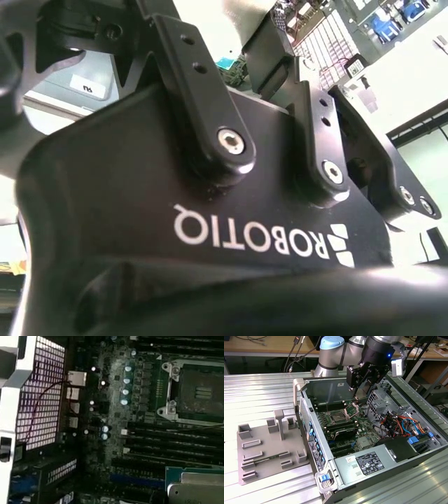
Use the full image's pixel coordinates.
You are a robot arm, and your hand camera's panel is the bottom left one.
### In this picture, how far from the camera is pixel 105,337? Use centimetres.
33.0 cm.

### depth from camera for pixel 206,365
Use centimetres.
30.6 cm.

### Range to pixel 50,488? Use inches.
10.9 in.

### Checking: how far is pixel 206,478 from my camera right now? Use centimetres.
16.1 cm.

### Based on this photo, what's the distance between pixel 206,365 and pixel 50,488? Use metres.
0.199 m.

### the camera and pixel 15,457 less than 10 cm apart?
No.

